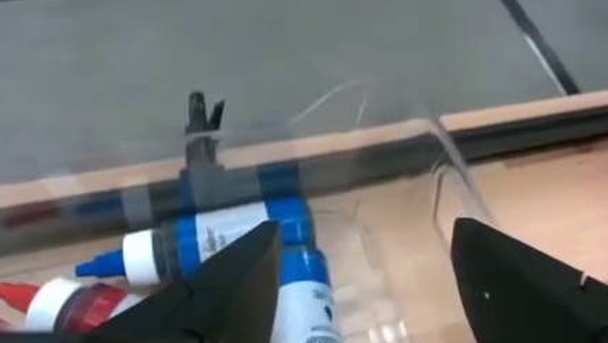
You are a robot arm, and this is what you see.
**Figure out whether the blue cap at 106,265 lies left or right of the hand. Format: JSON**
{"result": "left"}

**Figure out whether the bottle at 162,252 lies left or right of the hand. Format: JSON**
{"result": "left"}

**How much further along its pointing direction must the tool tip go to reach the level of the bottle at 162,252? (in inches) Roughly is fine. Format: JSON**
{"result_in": 4}

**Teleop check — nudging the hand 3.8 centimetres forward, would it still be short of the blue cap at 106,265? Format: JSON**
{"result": true}

